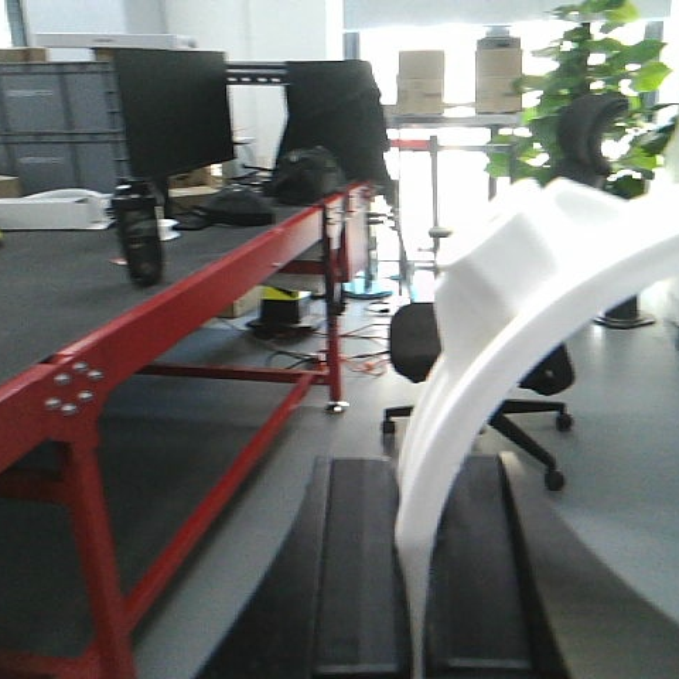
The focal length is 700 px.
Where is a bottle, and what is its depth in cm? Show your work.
Position in the image: (139, 231)
Edges: (127, 179), (155, 285)
Size in pixels = √((155 − 127)² + (285 − 179)²) = 110 px
Real size ≈ 21.8 cm
Depth = focal length × real size ÷ size in pixels = 700 × 21.8 ÷ 110 = 138.7 cm
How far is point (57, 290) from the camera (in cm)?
142.3
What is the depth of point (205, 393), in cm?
264.3
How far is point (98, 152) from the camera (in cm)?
229.6
